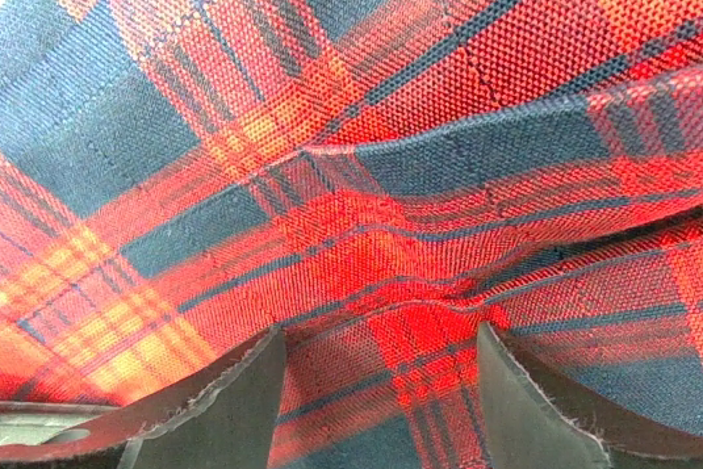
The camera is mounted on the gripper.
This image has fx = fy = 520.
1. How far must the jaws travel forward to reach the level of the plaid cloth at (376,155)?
I'd say 0.8 centimetres.
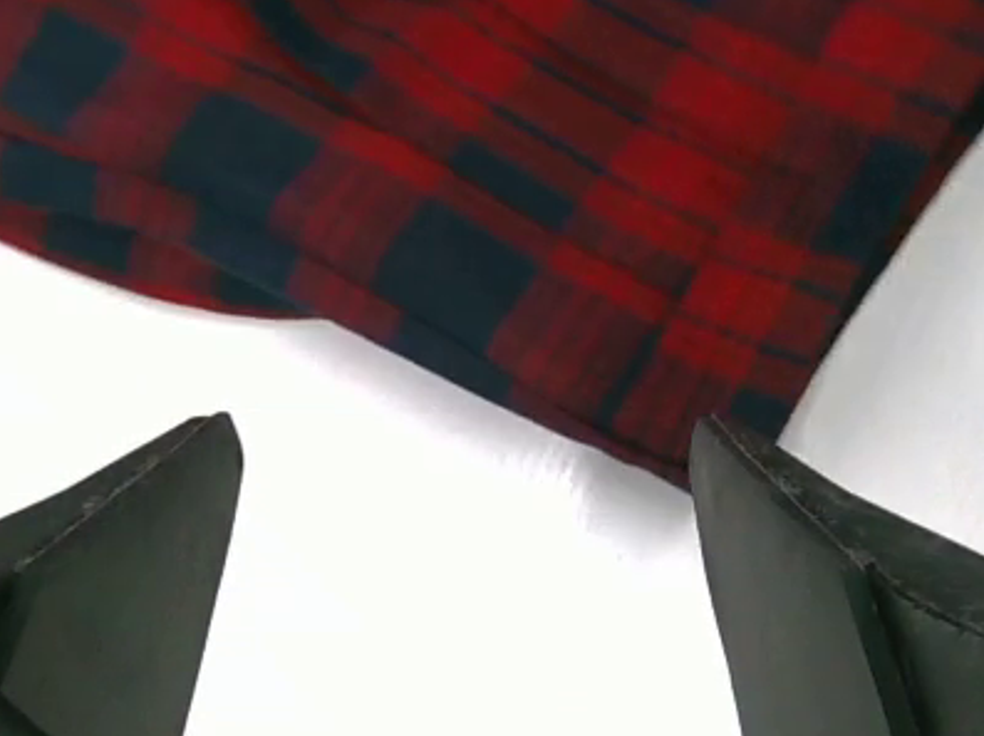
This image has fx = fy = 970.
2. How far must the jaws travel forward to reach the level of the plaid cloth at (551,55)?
I'd say 17.5 centimetres.
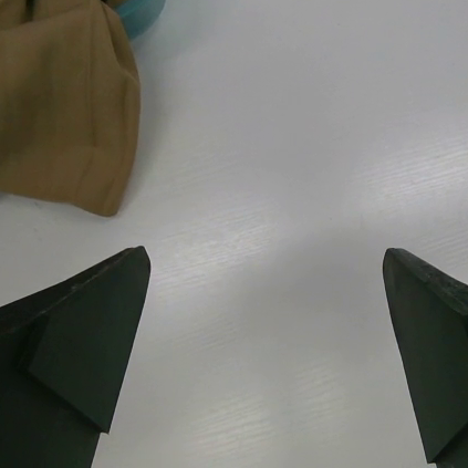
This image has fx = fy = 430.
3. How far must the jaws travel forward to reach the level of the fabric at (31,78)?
I'd say 17.9 centimetres.
